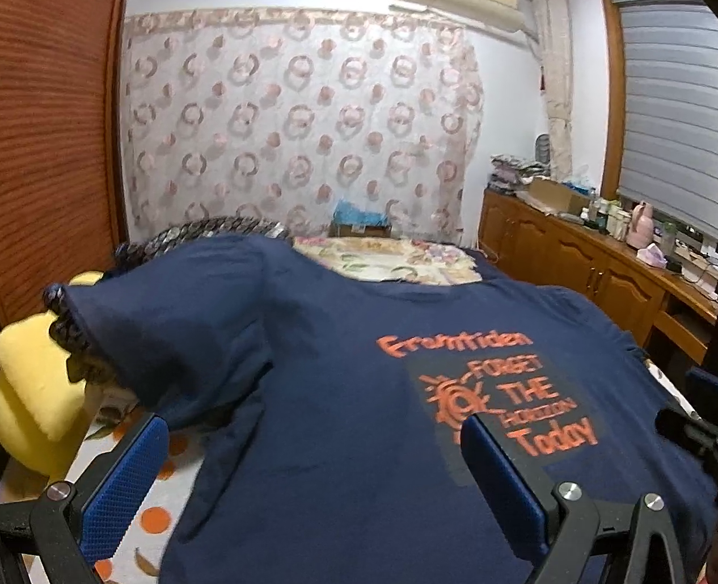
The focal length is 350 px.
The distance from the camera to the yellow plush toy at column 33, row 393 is 26.3 centimetres.
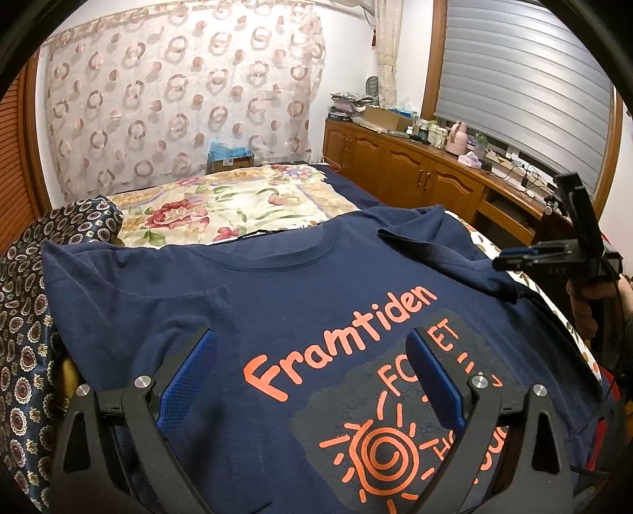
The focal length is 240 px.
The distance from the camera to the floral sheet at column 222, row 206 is 81.8 centimetres.
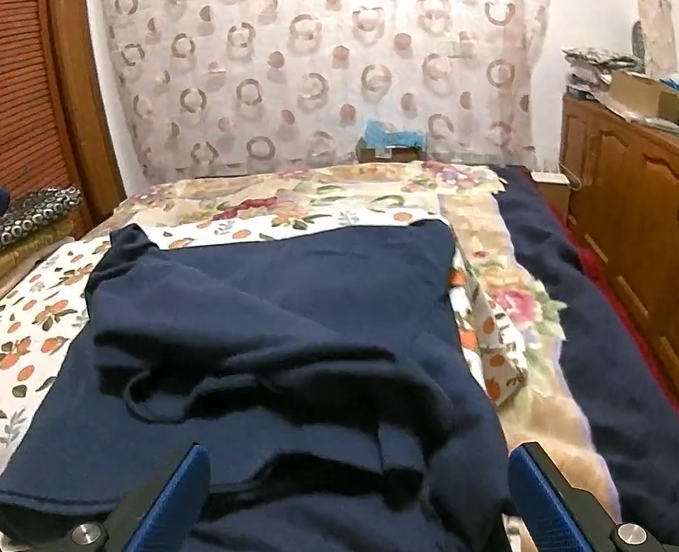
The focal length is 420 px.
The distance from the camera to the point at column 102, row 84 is 181.3 centimetres.
